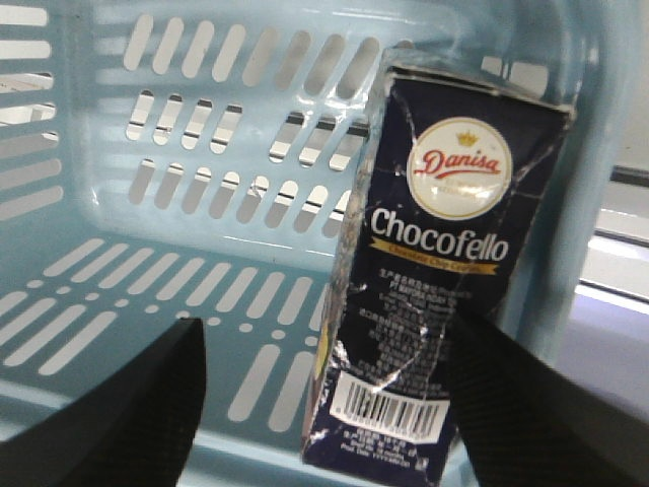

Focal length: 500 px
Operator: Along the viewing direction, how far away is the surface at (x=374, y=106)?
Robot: Around 14.4 cm.
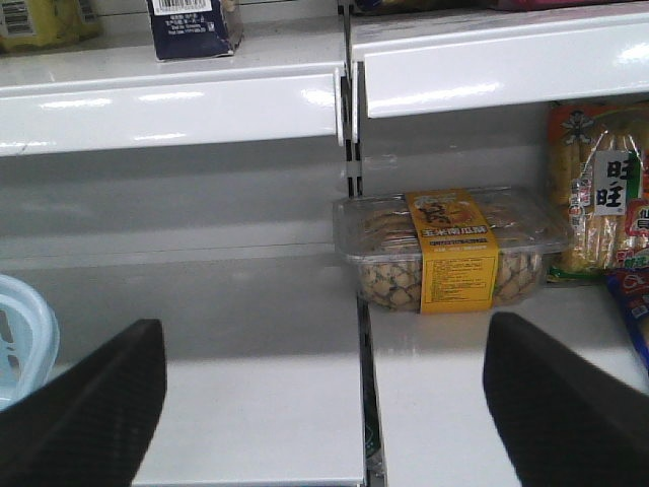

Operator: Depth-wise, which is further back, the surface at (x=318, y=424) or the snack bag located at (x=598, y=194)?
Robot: The snack bag located at (x=598, y=194).
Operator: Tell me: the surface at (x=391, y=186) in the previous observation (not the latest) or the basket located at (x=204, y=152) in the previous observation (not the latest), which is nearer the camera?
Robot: The surface at (x=391, y=186) in the previous observation (not the latest).
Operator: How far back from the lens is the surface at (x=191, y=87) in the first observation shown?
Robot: Around 27.9 cm.
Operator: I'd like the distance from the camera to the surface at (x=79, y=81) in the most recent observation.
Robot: Around 25.2 cm.
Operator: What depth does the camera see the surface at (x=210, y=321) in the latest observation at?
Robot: Around 57.1 cm.
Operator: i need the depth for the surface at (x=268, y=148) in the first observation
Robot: Around 28.2 cm.
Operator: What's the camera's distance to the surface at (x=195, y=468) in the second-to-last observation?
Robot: Around 17.4 cm.
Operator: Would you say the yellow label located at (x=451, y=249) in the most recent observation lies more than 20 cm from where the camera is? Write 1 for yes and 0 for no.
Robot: 1
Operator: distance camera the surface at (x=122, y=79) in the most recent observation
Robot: Around 24.9 cm.
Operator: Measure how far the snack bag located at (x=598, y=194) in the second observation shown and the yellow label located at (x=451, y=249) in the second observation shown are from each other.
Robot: Around 19.4 cm.
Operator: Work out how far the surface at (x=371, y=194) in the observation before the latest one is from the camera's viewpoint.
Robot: Around 11.5 cm.
